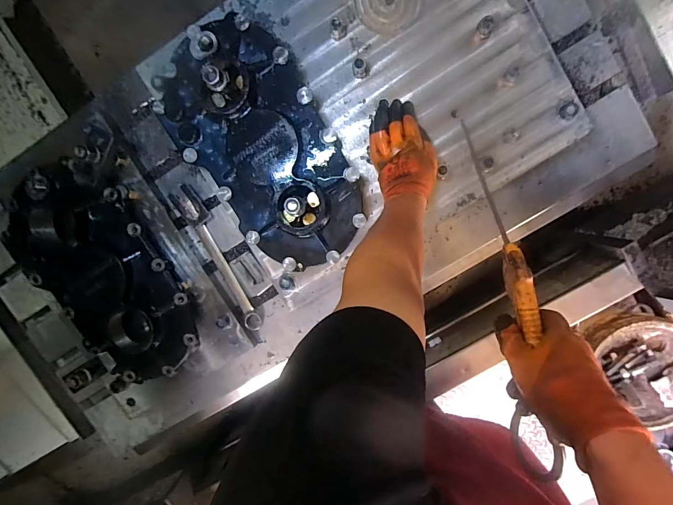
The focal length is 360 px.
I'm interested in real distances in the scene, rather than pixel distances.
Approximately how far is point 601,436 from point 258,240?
1.677ft

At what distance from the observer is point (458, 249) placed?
65.0cm

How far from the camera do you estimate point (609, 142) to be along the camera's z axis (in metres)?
0.611

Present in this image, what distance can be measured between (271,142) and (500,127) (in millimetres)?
375

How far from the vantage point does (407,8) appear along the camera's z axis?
608 millimetres

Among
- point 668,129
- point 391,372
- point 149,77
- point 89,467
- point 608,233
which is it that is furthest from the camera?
point 89,467

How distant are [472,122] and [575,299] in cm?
40.9

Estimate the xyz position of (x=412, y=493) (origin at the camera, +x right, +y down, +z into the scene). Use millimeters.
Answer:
(35, 112, 162)

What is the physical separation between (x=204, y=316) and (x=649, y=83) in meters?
0.986

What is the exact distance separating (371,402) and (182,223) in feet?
1.857

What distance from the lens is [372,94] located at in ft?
2.028

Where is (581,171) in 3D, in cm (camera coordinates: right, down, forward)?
(42.5, -13.9, 61.0)

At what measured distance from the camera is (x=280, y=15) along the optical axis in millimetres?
617

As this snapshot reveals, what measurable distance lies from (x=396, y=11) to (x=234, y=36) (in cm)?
26.6

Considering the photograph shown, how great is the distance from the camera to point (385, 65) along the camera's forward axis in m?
0.615

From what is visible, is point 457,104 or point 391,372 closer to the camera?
point 391,372

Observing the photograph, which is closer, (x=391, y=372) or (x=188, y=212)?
(x=391, y=372)

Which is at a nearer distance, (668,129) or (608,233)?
(608,233)

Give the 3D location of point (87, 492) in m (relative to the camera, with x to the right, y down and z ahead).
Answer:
(-0.686, 0.665, 1.014)

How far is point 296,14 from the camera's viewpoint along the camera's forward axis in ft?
2.021

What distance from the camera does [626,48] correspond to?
2.308ft

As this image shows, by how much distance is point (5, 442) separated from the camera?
933 mm

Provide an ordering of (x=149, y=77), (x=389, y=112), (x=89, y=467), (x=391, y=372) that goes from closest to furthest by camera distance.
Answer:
(x=391, y=372), (x=389, y=112), (x=149, y=77), (x=89, y=467)
